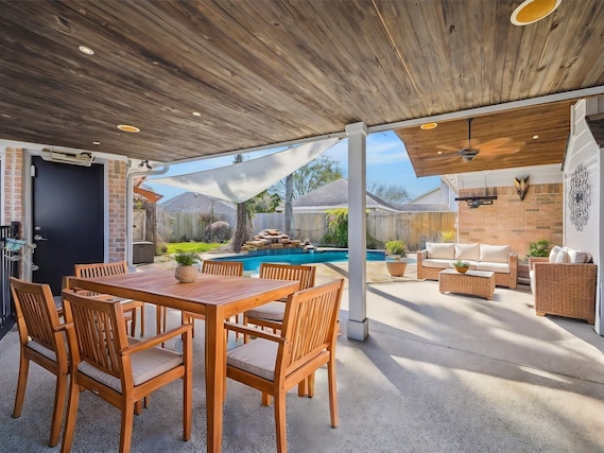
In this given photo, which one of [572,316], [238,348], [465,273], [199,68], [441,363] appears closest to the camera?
[238,348]

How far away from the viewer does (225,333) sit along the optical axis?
196cm

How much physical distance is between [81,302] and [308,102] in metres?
2.34

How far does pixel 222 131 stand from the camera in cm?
391

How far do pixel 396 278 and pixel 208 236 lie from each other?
851 centimetres

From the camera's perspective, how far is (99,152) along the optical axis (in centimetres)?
514

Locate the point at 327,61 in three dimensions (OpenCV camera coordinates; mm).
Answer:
(181, -1160, 2202)

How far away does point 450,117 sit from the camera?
10.4 ft

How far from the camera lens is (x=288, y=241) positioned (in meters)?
12.4

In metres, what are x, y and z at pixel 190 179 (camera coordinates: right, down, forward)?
(-2.32, -0.98, 6.67)

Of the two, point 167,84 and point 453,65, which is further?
point 167,84

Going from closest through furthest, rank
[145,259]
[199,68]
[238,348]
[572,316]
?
[238,348] < [199,68] < [572,316] < [145,259]

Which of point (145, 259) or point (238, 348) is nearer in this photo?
point (238, 348)

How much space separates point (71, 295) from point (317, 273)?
5.91m

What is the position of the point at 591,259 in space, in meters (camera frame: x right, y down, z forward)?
(3.75, 0.43, 3.94)

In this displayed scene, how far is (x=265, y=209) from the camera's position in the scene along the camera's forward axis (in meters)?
14.4

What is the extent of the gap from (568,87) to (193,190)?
668cm

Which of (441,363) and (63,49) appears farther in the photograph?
(441,363)

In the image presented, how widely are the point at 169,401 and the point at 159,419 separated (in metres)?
0.22

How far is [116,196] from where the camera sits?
540cm

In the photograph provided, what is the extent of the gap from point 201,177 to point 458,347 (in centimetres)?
549

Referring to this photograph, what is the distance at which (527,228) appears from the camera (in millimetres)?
6956

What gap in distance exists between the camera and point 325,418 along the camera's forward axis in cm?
204
